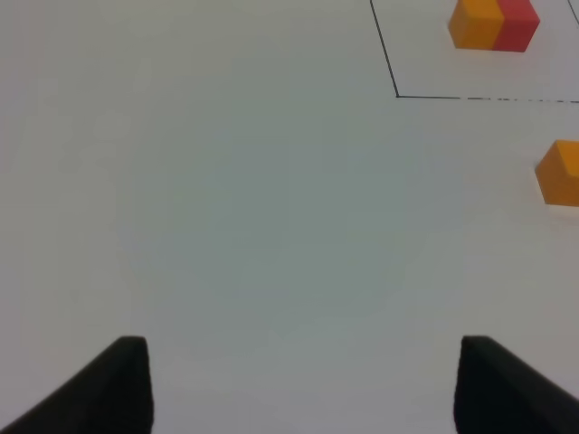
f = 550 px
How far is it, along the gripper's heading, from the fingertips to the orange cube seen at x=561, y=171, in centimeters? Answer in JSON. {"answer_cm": 32.9}
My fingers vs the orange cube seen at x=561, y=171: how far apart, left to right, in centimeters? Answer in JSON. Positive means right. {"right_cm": 21.7}
